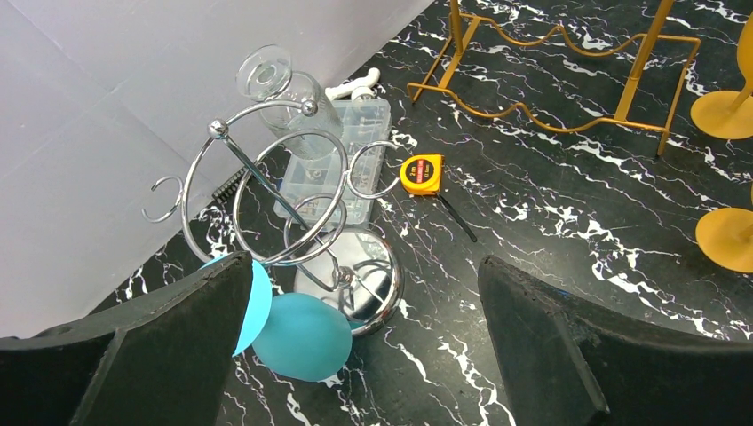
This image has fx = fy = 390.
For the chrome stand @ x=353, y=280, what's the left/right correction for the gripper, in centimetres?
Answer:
1.8 cm to the left.
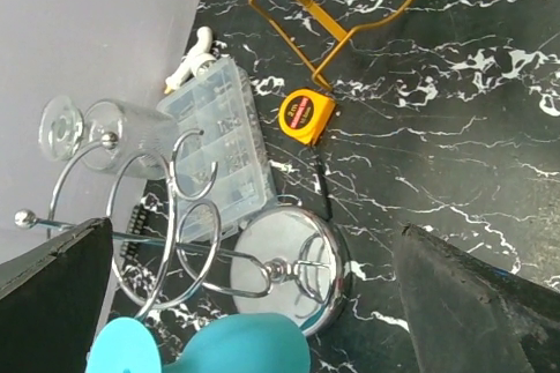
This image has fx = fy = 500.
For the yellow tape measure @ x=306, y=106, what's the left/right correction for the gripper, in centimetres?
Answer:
5.6 cm to the right.
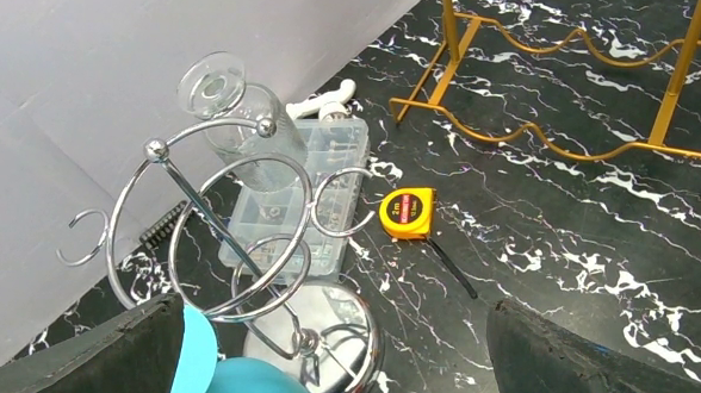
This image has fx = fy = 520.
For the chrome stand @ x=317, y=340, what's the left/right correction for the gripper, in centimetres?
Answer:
2.1 cm to the left.
